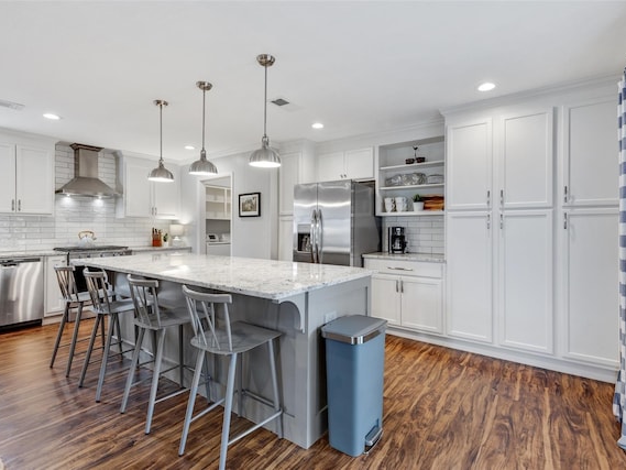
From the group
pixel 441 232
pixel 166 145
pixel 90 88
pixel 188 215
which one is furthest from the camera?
pixel 188 215

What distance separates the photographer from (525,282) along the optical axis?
3.15 metres

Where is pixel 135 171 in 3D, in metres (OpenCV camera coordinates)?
(-2.84, -1.03, 5.64)

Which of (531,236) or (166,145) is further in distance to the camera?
(166,145)

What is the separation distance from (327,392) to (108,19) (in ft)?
8.49

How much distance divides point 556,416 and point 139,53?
379cm

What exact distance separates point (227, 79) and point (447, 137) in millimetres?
2216

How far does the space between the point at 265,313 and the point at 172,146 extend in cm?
396

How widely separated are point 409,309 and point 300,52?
2755mm

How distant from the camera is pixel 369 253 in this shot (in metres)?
4.28

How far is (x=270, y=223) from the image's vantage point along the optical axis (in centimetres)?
502

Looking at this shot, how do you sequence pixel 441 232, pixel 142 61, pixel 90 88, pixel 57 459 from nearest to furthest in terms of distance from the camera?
1. pixel 57 459
2. pixel 142 61
3. pixel 90 88
4. pixel 441 232

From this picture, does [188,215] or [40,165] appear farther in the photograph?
[188,215]

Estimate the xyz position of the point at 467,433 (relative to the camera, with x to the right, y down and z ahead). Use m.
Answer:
(0.95, 1.22, 2.14)

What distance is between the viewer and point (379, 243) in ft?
14.9

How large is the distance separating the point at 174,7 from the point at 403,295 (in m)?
3.25

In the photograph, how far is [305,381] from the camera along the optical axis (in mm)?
1996

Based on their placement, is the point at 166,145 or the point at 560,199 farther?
the point at 166,145

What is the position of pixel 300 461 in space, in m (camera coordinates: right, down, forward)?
(-0.06, 1.23, 1.89)

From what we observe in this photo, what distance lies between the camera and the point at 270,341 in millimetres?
2065

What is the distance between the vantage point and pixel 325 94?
3229 mm

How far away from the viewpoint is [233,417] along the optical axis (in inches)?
90.8

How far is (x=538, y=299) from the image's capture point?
10.1ft
